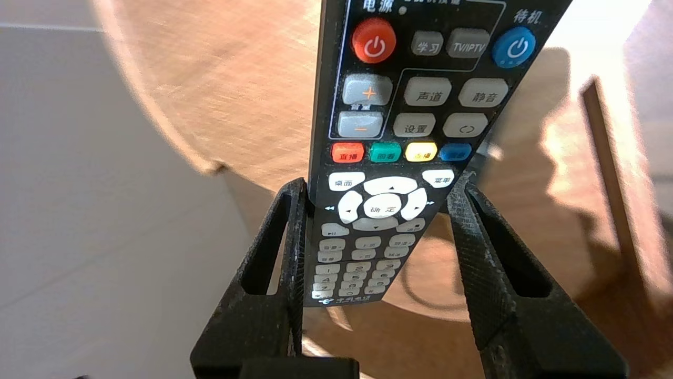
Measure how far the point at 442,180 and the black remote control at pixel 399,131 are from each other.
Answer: Between the point at 442,180 and the black remote control at pixel 399,131, the distance is 2.6 cm.
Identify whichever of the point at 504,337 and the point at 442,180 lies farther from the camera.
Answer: Checking the point at 504,337 against the point at 442,180, the farther from the camera turns out to be the point at 442,180.
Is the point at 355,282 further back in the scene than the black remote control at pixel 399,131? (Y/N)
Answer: Y
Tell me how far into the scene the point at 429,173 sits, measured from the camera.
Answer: The estimated depth of the point at 429,173 from the camera is 10.0 cm.
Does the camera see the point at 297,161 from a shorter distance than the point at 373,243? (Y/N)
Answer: N
